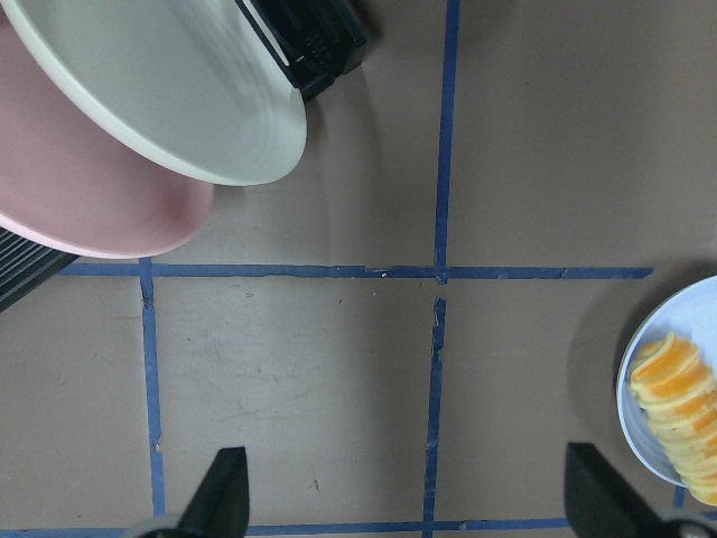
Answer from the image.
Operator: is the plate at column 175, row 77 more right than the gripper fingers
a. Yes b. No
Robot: b
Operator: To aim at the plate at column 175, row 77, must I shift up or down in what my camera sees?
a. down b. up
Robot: b
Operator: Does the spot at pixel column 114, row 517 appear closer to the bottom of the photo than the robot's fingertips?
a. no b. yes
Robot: b
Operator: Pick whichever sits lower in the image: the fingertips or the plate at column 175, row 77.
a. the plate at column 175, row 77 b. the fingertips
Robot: b
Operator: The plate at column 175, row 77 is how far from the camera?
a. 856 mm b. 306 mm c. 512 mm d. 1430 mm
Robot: b
